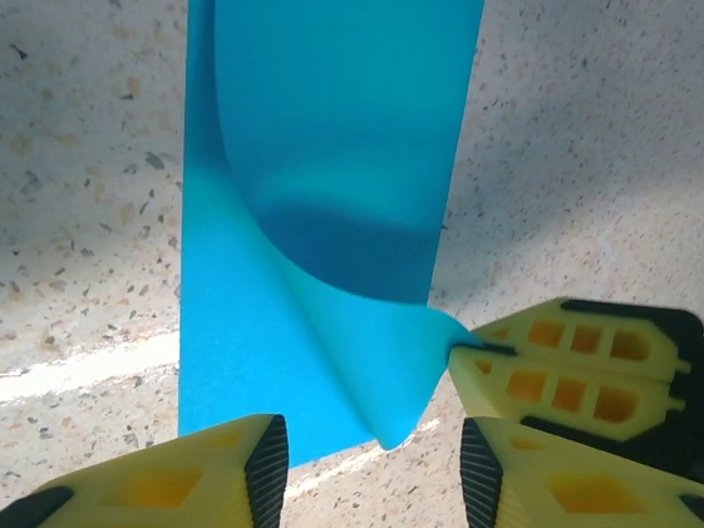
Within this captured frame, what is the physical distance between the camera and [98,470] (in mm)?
69

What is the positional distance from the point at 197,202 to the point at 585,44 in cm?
18.3

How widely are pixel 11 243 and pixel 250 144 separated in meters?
0.062

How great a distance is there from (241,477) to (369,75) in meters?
0.125

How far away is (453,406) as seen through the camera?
22.9cm

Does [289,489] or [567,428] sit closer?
[567,428]

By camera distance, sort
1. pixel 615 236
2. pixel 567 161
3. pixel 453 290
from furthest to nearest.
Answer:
pixel 615 236 > pixel 567 161 > pixel 453 290

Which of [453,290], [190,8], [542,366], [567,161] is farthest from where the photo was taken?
[567,161]

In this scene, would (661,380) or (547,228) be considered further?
(547,228)

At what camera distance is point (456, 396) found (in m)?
0.227

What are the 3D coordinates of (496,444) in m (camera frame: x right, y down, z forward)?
(0.022, 0.028, 0.075)

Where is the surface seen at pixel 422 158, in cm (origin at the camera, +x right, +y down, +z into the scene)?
(2.5, -3.8, 17.4)

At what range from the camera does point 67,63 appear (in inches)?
4.26

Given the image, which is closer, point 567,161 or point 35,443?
point 35,443

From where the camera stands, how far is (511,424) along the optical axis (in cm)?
8.3

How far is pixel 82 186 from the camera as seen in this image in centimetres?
11.7

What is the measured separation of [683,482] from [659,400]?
6.8 centimetres

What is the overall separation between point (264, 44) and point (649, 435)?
14.1cm

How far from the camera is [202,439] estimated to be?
0.255 ft

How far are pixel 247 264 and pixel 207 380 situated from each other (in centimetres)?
3.8

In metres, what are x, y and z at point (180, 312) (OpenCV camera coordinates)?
(-0.048, 0.014, 0.139)

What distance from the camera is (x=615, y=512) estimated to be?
2.53 inches

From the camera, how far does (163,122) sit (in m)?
0.123
